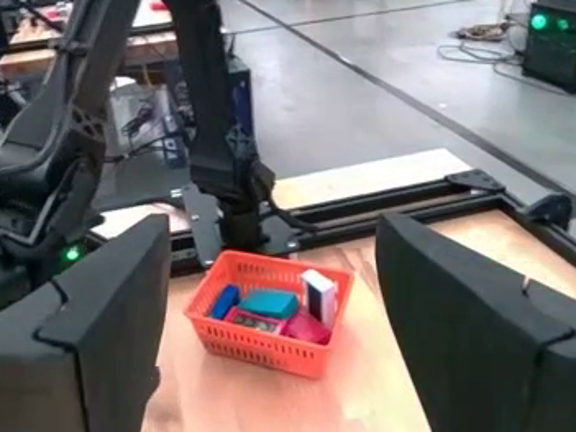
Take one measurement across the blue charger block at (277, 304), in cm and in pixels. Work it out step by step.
Real size ≈ 6.0 cm
Edge pixels: (244, 299), (298, 308)
Size in pixels = √((298 − 244)² + (308 − 299)²) = 55 px
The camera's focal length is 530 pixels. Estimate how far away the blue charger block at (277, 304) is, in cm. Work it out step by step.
Depth = focal length × real size / size in pixels = 530 × 6.0 / 55 = 57.8 cm
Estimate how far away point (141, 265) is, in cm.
8.1
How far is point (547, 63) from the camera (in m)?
3.305
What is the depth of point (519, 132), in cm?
279.4
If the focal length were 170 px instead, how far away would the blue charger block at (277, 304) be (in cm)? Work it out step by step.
Depth = focal length × real size / size in pixels = 170 × 6.0 / 55 = 18.5 cm
